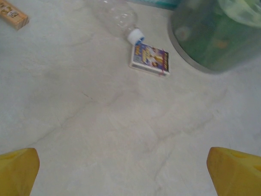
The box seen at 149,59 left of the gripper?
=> no
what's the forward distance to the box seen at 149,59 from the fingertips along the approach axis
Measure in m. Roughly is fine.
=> 0.28 m
